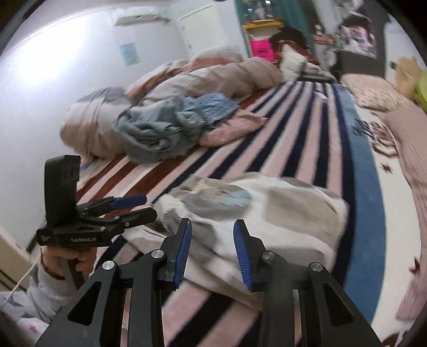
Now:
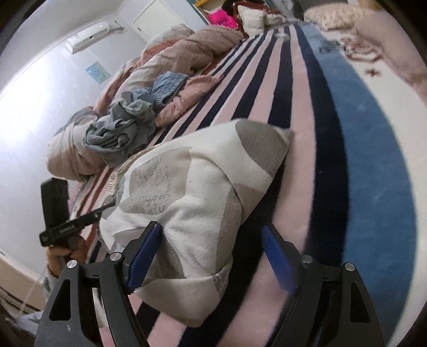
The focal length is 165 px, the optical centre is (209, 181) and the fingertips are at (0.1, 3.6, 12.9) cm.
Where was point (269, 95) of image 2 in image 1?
[311, 164]
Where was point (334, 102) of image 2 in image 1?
[355, 188]
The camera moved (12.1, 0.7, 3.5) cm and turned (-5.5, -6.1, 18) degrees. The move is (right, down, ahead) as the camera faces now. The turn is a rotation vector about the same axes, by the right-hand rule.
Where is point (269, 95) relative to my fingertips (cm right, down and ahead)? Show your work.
In image 1: (311, 164)
Lens distortion: too large to triangulate
Depth by eye ≈ 22.8 cm
Right of the camera ≈ 9.8 cm
Down from the camera ≈ -13.9 cm
Offset = (right, down, depth) − fingertips = (9.8, -13.9, 22.8) − (0.1, 3.6, 12.9) = (9.7, -17.5, 9.9) cm
Would the fingertips close on that exact spot? no
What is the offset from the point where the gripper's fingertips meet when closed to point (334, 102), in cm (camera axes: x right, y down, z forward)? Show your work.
In image 1: (355, 188)
Lens distortion: too large to triangulate
Depth by eye ≈ 14.5 cm
Right of the camera ≈ 15.8 cm
Down from the camera ≈ -10.1 cm
Offset = (right, down, depth) − fingertips = (15.8, -10.1, 14.5) − (0.1, 3.6, 12.9) = (15.7, -13.7, 1.6) cm
Would the fingertips close on that exact spot? no
